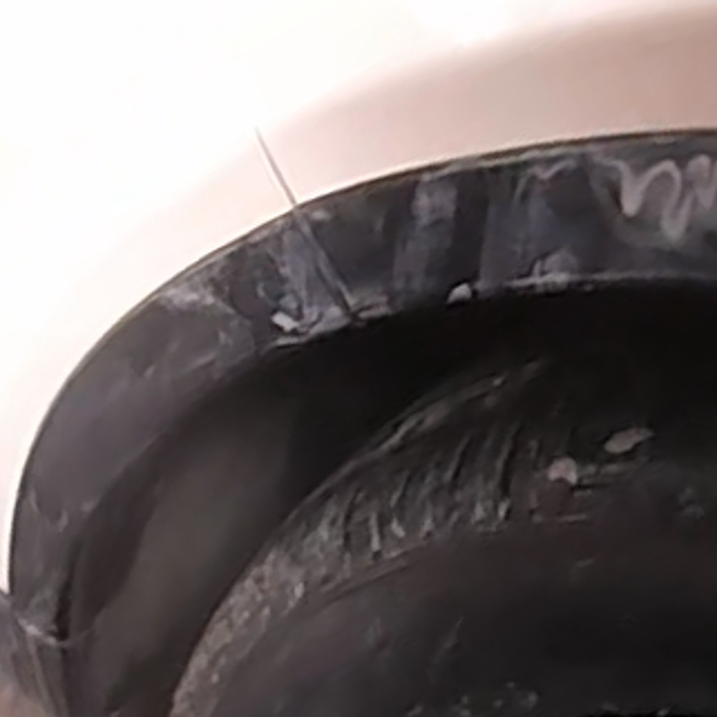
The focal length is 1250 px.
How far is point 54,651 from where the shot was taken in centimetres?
66.8

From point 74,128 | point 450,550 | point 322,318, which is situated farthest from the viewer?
point 74,128

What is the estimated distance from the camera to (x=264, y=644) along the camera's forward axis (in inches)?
20.65

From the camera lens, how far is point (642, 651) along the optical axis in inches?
16.70

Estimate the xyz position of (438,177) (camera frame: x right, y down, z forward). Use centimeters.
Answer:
(2.3, -5.1, 35.3)

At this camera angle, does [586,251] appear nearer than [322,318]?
Yes

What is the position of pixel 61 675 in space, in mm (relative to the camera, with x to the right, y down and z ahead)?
(-161, 170, 679)

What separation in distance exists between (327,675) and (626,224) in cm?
25.0

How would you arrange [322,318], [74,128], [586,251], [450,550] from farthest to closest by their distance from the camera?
1. [74,128]
2. [450,550]
3. [322,318]
4. [586,251]

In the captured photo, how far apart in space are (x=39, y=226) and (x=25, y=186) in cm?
2.7

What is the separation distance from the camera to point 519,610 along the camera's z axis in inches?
17.33

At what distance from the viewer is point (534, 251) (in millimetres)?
346

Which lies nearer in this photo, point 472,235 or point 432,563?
point 472,235

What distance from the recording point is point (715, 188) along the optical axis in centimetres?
30.9

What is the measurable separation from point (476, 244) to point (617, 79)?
63mm

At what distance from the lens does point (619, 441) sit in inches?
16.46

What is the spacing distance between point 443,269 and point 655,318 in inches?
4.85

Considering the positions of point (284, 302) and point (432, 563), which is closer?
point (284, 302)

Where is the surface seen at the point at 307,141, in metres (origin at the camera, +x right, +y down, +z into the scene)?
(-0.016, -0.066, 0.376)

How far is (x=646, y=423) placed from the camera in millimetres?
420

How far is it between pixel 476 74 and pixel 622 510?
15.6 centimetres

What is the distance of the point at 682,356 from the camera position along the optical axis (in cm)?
43.3

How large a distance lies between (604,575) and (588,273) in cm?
11.9
